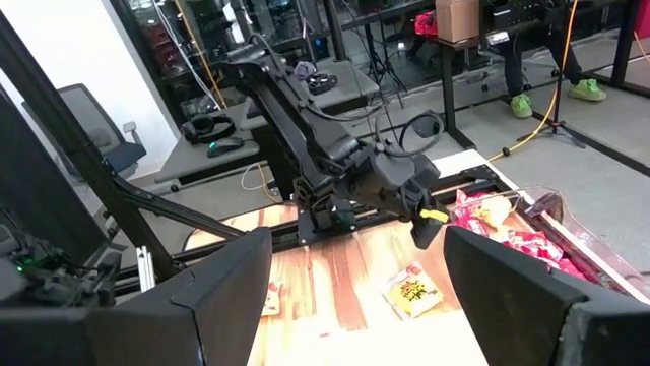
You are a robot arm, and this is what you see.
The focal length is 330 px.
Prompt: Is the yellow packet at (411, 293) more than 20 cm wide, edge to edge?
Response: No

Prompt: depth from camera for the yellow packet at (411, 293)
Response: 538 mm

